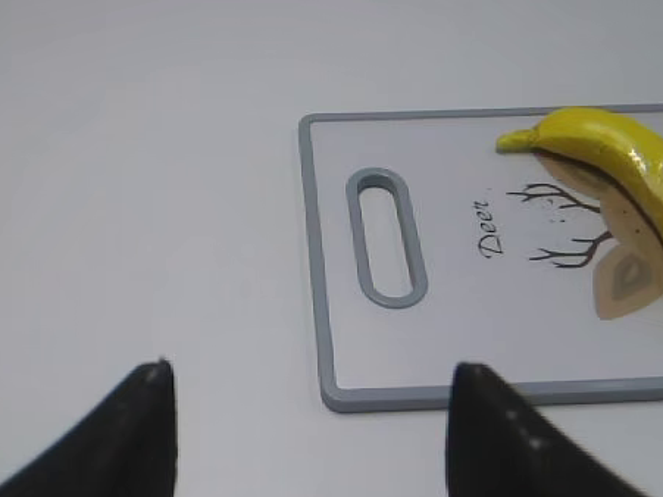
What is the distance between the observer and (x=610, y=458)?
37.3 cm

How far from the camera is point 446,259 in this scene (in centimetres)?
44.3

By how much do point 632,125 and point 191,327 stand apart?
1.011ft

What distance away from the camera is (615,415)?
0.388 meters

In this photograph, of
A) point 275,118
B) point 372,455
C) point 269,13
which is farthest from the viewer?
point 269,13

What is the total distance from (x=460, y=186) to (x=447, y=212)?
0.088 feet

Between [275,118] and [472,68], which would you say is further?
[472,68]

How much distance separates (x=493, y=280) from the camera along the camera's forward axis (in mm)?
434

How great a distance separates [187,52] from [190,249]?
21.0 cm

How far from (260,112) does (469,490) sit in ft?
1.482

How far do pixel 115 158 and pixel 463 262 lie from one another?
249 millimetres

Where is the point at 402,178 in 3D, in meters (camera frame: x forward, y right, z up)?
(0.487, 0.047, 0.047)

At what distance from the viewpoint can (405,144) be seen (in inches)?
20.03

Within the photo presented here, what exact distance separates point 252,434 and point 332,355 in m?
0.061

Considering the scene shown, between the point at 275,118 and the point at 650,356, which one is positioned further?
the point at 275,118

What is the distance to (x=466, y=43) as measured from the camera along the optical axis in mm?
594

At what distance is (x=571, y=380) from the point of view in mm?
394

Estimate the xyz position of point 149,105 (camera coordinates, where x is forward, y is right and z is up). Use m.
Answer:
(0.535, -0.137, 0.108)

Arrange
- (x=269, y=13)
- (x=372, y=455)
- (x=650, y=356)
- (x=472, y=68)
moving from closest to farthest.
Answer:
(x=372, y=455), (x=650, y=356), (x=472, y=68), (x=269, y=13)

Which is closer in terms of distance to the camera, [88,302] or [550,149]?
[88,302]

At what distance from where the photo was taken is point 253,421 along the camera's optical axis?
14.83 inches

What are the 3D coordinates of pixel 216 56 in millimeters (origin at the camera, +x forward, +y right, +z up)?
(575, -93, 155)

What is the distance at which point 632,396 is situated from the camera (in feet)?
1.290
